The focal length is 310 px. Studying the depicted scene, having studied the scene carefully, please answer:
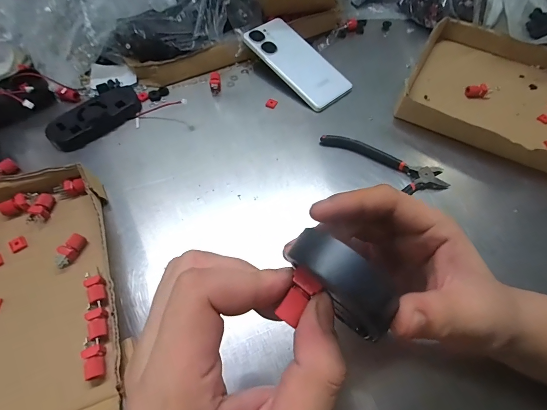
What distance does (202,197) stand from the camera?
0.338 metres

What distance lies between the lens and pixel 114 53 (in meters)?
0.438

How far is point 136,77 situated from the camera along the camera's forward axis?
43.5 centimetres

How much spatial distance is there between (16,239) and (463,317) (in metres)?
0.377

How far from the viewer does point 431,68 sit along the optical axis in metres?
0.459

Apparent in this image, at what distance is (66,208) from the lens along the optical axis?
1.082ft

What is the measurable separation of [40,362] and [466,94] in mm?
587

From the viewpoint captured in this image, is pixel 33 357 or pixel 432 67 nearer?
pixel 33 357

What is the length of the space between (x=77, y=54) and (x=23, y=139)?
0.149m

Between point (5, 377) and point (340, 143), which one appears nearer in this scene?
point (5, 377)

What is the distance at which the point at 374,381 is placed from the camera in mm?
345

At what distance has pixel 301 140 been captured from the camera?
0.386 meters

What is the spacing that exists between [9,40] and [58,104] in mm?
146

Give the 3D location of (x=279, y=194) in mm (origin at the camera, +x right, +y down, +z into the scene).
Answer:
(7, -12, 343)

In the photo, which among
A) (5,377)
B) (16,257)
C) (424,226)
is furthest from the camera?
(16,257)

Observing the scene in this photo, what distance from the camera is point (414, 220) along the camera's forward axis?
16.4 centimetres

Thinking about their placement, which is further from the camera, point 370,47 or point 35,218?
point 370,47

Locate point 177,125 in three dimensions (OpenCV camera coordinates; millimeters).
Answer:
(-124, -104, 400)

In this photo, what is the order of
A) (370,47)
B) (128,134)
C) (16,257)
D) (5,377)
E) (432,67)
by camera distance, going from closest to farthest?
(5,377) → (16,257) → (128,134) → (432,67) → (370,47)

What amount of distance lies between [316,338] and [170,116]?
0.367m

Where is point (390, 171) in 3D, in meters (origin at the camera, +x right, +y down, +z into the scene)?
(0.137, -0.039, 0.360)

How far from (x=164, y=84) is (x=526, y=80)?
528 mm

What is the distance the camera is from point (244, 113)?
41.3cm
